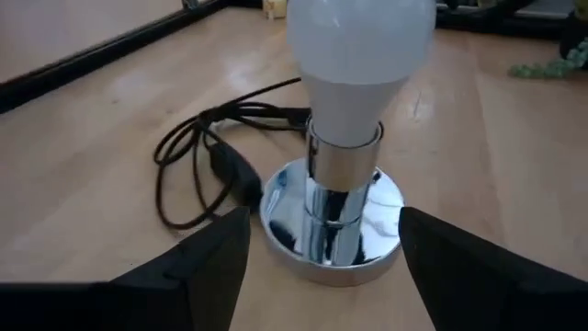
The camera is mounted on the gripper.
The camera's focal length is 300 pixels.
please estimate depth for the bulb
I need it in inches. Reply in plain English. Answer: Estimated at 3.8 inches.
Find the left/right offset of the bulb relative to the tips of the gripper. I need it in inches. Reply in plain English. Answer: About 0.4 inches to the right, I think.
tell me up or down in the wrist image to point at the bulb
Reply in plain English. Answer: Head up to aim at the bulb.
